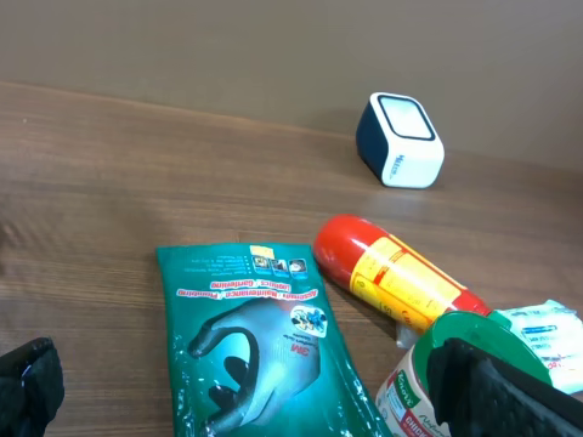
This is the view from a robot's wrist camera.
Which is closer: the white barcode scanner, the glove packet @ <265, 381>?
glove packet

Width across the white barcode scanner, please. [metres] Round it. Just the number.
0.12

